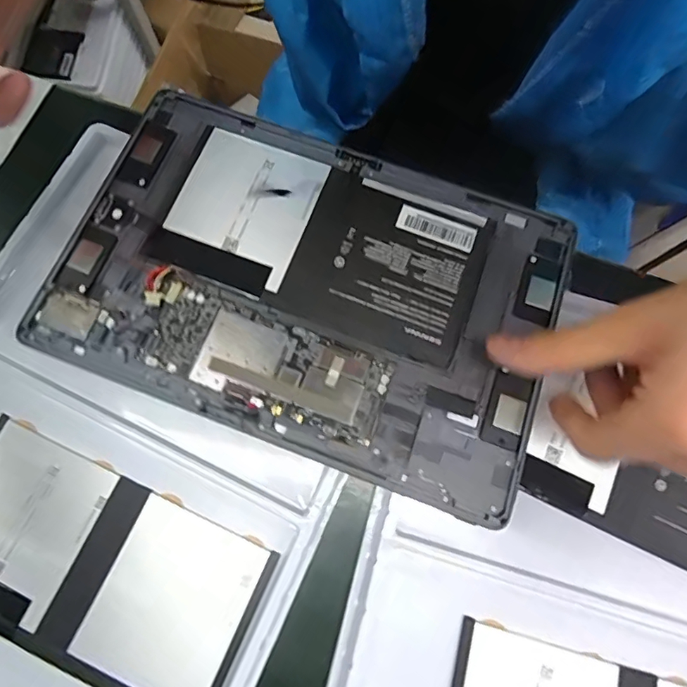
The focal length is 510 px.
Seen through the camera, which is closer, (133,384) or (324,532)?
(133,384)

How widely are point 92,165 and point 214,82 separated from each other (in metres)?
0.776

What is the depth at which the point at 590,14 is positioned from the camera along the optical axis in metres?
0.223

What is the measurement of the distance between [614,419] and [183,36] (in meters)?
0.929

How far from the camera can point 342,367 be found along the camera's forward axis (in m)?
0.262

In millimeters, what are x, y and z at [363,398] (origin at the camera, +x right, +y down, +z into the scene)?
(10, 27, 260)

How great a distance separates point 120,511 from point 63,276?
130 mm

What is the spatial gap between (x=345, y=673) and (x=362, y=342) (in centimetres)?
16.2

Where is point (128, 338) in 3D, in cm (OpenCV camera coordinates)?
(-11.1, -0.3, 26.1)

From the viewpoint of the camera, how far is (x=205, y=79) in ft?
3.171

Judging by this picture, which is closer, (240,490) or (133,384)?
(133,384)

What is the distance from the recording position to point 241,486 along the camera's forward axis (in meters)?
0.287

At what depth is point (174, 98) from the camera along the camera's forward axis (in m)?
0.295

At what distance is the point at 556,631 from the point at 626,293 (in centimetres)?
20.7

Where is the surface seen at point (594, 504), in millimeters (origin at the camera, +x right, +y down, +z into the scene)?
(136, 86, 293)

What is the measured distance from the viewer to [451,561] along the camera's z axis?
0.281 m

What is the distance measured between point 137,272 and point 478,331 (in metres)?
0.184

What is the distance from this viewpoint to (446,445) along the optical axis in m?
0.256

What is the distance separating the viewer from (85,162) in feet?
1.053

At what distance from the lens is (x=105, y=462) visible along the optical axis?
0.942 ft
